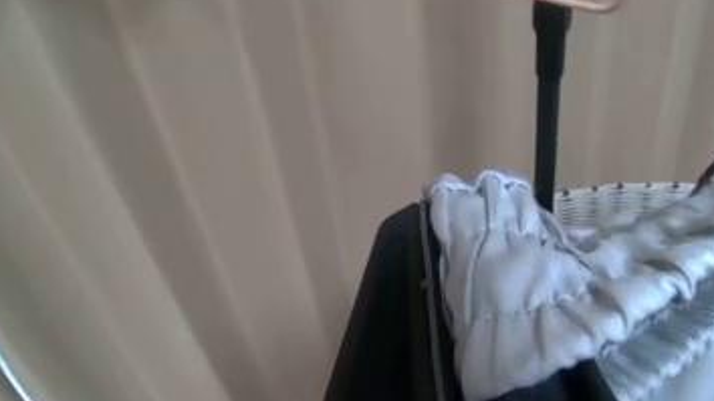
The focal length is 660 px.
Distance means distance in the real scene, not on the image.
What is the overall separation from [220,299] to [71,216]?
23.4 centimetres

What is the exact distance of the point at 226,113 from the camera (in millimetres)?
745

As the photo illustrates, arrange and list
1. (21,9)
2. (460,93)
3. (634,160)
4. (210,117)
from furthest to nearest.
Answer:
(634,160) > (460,93) > (210,117) > (21,9)

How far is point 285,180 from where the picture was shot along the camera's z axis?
32.09 inches

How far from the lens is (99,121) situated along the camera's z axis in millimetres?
686

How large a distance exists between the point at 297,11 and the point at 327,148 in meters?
0.179

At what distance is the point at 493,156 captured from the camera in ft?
3.236

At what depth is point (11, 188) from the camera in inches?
27.60

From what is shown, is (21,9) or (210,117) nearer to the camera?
(21,9)

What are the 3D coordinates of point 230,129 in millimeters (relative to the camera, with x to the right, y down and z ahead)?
(-141, -79, 756)

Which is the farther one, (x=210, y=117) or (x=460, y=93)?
(x=460, y=93)

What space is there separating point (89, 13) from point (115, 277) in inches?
11.86

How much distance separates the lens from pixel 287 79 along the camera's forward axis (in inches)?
30.39

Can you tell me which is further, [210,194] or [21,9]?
[210,194]

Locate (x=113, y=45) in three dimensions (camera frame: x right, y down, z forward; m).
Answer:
(-0.243, -0.155, 0.686)

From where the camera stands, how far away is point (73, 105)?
65.7 centimetres

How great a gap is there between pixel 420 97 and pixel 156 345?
47.2 cm

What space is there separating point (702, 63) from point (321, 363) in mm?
870

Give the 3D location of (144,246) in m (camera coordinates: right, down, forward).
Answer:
(-0.243, 0.054, 0.765)

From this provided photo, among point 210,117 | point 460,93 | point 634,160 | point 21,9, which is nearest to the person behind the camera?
point 21,9

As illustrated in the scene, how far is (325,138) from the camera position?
0.843 metres

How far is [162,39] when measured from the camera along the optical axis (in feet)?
2.287

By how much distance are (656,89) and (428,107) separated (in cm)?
50.0
